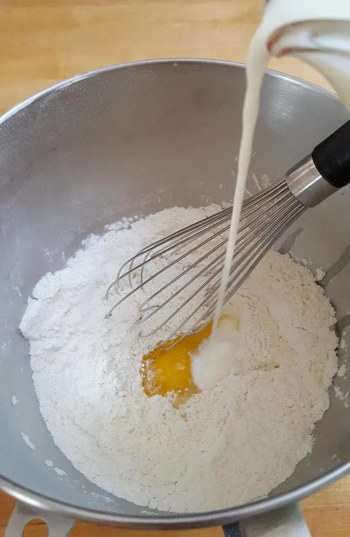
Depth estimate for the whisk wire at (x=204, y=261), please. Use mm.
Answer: 461mm.
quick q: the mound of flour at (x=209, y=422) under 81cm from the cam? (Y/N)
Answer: Y.
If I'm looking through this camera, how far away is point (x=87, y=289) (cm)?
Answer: 45cm.
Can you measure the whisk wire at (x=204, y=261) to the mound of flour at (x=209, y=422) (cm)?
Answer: 11cm.
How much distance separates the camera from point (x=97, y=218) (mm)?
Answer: 462mm.
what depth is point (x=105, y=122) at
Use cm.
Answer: 43cm.
